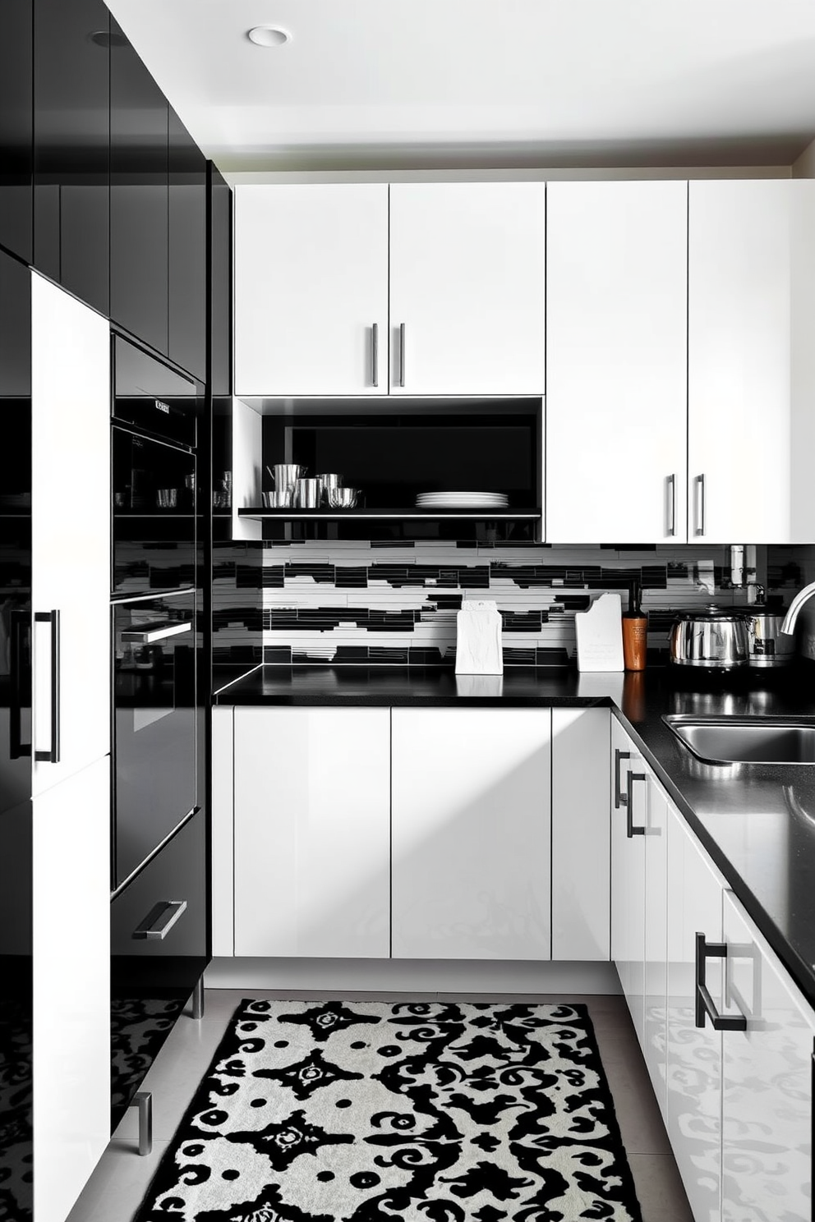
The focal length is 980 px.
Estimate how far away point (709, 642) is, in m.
3.00
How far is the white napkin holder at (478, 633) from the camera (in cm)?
322.3
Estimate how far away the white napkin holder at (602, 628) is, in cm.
327.0
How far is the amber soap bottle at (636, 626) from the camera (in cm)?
328.5
